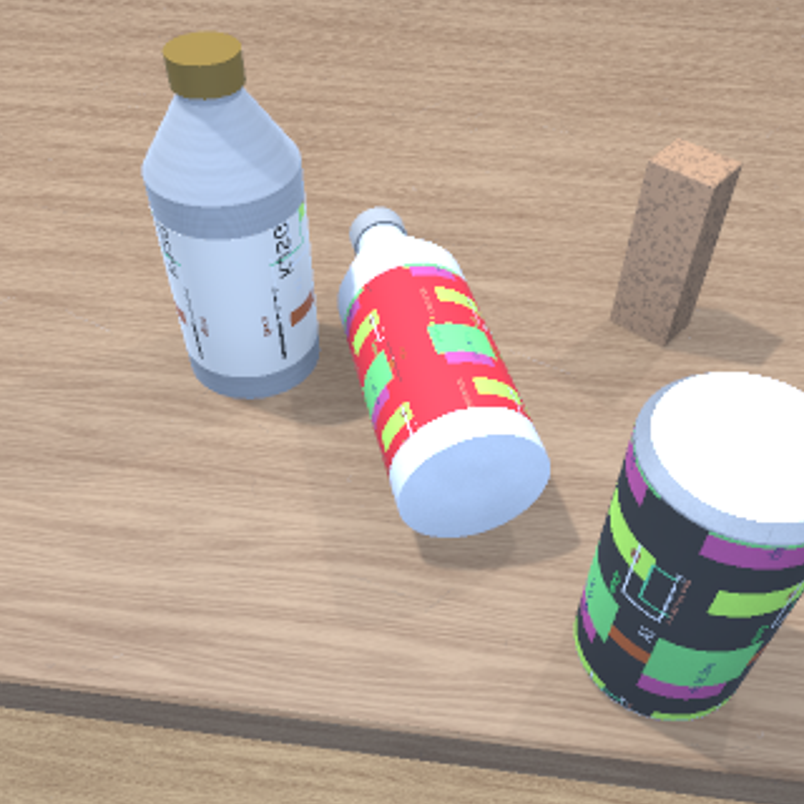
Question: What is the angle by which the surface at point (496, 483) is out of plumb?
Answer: 0 deg

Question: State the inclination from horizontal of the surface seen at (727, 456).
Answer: 0 deg

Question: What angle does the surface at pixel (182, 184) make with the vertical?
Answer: 34 deg

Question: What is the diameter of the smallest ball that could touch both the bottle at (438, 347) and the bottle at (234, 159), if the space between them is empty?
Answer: 11 millimeters

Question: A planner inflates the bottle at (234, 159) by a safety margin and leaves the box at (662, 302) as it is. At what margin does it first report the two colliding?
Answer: 159 millimeters

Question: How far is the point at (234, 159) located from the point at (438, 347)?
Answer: 111 millimeters

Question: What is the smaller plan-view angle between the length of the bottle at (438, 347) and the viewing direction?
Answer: 14 deg

